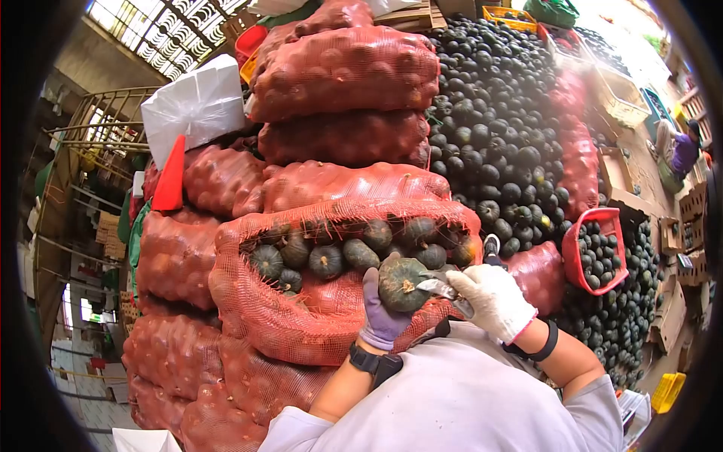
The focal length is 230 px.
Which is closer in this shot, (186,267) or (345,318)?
(345,318)

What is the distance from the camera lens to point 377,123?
2.640 feet

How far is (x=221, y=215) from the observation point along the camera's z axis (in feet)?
3.114

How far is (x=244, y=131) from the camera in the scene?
1449 mm

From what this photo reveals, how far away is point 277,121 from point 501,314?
37.99 inches

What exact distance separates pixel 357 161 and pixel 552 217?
1.108 m

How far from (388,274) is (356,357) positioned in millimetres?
155

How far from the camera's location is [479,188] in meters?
1.104

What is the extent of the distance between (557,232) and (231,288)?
1526mm

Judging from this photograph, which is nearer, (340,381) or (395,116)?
(340,381)

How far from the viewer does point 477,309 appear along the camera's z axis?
0.316 metres

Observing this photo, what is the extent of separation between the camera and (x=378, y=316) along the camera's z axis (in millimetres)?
357

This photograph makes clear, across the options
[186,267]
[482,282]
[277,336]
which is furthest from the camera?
[186,267]

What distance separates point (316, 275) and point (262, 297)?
7.13 inches

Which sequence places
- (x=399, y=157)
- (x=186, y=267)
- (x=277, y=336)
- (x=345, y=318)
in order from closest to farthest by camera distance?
(x=277, y=336) → (x=345, y=318) → (x=186, y=267) → (x=399, y=157)

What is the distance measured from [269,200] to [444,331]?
71.2 centimetres

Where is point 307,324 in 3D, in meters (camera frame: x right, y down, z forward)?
(-0.153, 0.254, 0.519)

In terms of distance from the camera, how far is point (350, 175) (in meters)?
0.775

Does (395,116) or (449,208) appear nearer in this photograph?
(449,208)

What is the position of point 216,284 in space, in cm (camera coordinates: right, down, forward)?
(-37.5, 15.4, 46.6)

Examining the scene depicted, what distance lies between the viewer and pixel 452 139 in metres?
1.166

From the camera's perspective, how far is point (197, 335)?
2.038ft

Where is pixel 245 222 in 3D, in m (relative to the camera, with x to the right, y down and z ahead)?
(-0.329, 0.001, 0.553)
